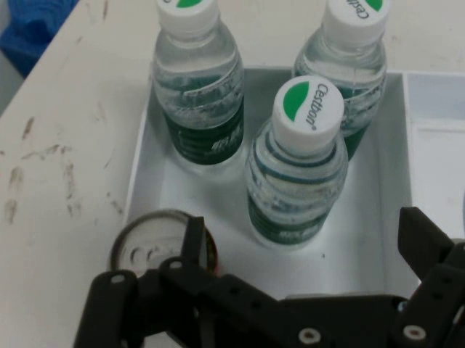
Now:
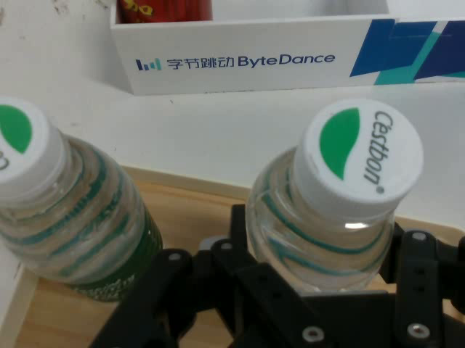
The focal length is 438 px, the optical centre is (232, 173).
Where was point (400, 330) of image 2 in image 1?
on the gripper
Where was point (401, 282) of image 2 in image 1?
on the gripper
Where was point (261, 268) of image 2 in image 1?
on the gripper
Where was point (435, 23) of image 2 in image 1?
out of view
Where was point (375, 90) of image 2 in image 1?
out of view
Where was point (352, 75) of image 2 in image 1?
out of view
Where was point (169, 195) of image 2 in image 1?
out of view
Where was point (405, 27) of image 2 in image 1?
out of view
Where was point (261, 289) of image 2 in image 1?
on the gripper
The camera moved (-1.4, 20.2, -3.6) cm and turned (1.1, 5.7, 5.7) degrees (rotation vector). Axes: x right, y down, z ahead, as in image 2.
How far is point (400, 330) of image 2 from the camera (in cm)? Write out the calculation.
Same point in image 1: it moves with the camera, so can't triangulate
Estimated depth: about 9.6 cm
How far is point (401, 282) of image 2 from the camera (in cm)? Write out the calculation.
Same point in image 1: it moves with the camera, so can't triangulate
Estimated depth: about 11.5 cm
